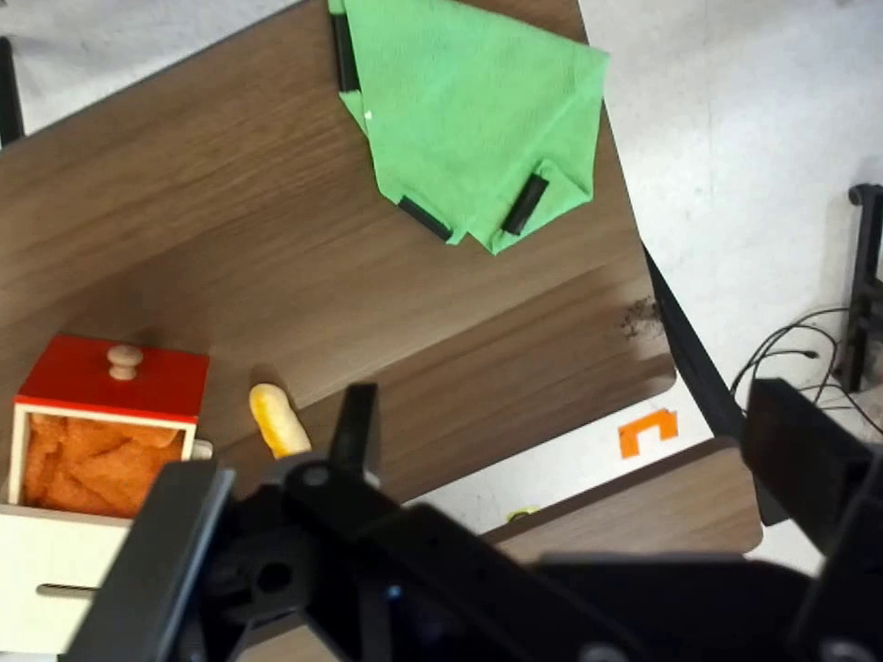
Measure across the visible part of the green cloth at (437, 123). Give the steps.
Physical size ≈ 17.3 cm
Edge pixels: (352, 114), (596, 141)
Apparent size = sqrt((596 - 352)^2 + (141 - 114)^2) = 245 px
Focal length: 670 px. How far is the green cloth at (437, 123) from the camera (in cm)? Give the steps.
Depth = focal length * physical size / apparent size = 670 * 17.3 / 245 = 47.3 cm
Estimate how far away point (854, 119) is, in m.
1.357
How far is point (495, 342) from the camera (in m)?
0.591
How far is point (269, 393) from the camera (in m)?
0.565
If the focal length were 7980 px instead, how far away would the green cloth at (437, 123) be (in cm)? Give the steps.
Depth = focal length * physical size / apparent size = 7980 * 17.3 / 245 = 563.5 cm
